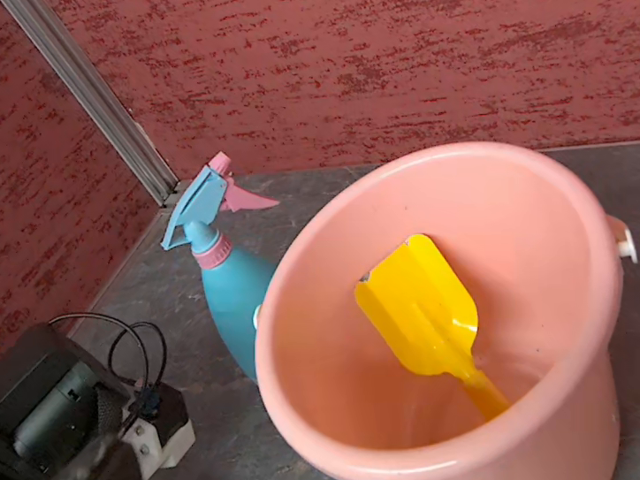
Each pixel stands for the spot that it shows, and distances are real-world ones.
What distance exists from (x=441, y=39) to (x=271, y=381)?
0.405 m

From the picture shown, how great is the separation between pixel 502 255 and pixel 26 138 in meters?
0.684

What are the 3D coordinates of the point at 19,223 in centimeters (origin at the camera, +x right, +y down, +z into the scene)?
(-39.0, -3.0, 84.7)

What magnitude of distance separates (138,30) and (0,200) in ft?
0.884

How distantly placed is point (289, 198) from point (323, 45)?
20.1 cm

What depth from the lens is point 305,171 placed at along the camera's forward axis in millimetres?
823

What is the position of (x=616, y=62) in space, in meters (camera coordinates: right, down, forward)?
(0.297, -0.164, 0.544)

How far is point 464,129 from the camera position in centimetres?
68.9

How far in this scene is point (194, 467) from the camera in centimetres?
59.1

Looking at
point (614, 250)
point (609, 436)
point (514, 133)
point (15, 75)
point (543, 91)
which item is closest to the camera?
point (614, 250)

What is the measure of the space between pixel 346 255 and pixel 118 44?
0.554m

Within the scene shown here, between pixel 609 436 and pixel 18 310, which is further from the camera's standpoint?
pixel 18 310

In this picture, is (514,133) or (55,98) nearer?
(514,133)

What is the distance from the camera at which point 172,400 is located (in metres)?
0.492

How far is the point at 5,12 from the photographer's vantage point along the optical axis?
814mm

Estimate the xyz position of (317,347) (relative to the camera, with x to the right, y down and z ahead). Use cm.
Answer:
(0.2, 6.1, 40.5)

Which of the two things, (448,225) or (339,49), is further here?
(339,49)

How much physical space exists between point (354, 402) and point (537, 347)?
0.537 ft

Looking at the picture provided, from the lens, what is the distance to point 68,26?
0.842 metres

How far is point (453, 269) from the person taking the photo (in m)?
0.468

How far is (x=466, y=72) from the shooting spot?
626 mm

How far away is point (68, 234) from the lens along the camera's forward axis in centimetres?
90.5

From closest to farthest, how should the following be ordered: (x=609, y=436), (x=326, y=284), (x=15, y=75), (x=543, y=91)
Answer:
(x=609, y=436), (x=326, y=284), (x=543, y=91), (x=15, y=75)
